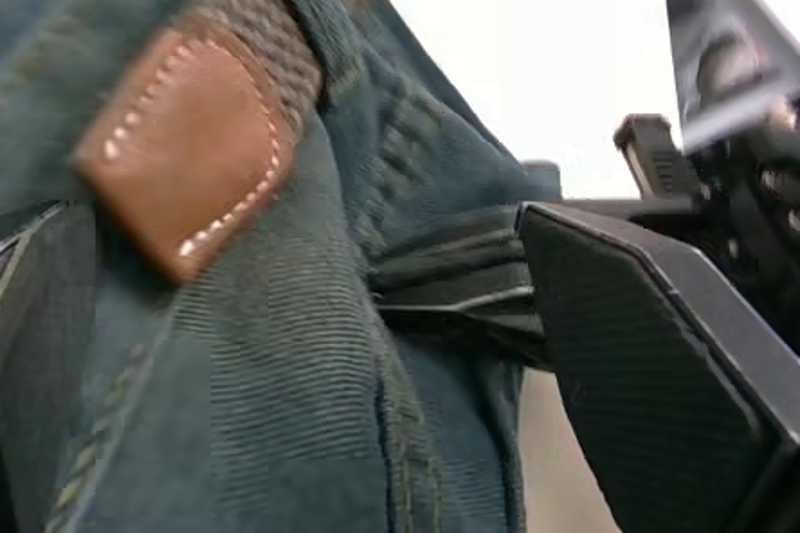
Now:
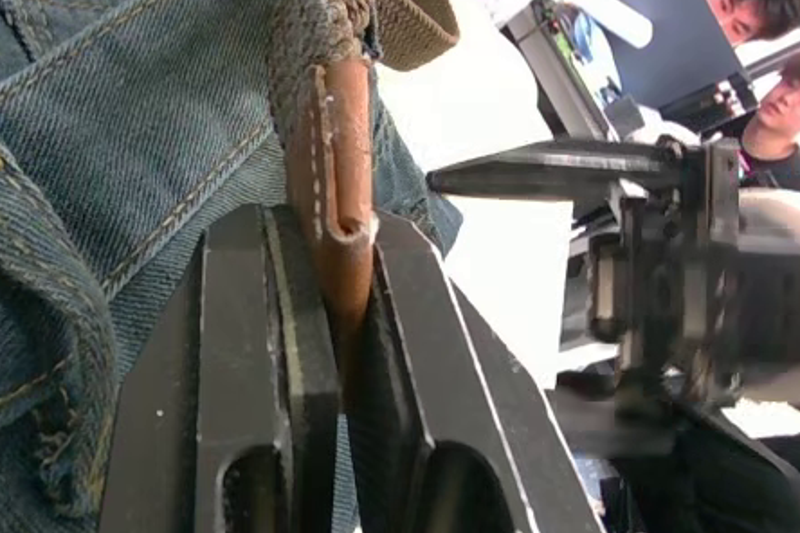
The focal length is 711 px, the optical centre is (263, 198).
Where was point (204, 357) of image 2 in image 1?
on the gripper
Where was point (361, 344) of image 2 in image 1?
on the gripper
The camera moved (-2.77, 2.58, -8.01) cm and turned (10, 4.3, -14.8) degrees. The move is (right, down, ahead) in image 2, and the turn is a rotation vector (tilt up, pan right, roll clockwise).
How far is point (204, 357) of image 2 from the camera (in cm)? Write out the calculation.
Same point in image 1: it moves with the camera, so can't triangulate
Depth by eye ≈ 6.3 cm
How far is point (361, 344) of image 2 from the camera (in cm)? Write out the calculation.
Same point in image 1: it moves with the camera, so can't triangulate
Depth by eye ≈ 7.2 cm
